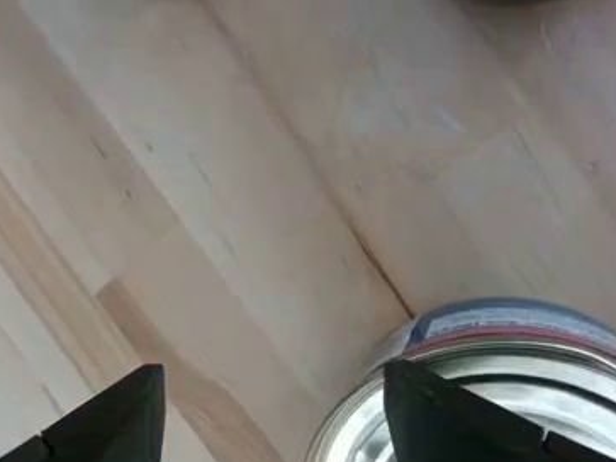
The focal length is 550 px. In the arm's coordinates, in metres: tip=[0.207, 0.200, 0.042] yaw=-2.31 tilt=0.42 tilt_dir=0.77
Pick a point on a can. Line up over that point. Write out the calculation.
Can: at (535, 355)
Where the gripper would land: (353, 307)
Error right in the image ≈ 0.042 m
Error up in the image ≈ 0.011 m (measured parallel to the ground, though from here the point appears below the landing spot)
Image right, in the arm's axes = (cos(yaw), sin(yaw)) = (cos(-2.31), sin(-2.31)) = (-0.674, -0.739)
Image up, in the arm's axes = (-sin(yaw), cos(yaw)) = (0.739, -0.674)
Move = error right × image right + error up × image up = 0.042 × (-0.674, -0.739) + 0.011 × (0.739, -0.674) = (-0.020, -0.038) m
Target = tip + move = (0.207, 0.200) + (-0.020, -0.038) = (0.187, 0.162) m
Distance to move = √((-0.020)² + (-0.038)²) = 0.043 m
Lined up already (within 0.02 m)? 0.043 ≥ 0.02, so no
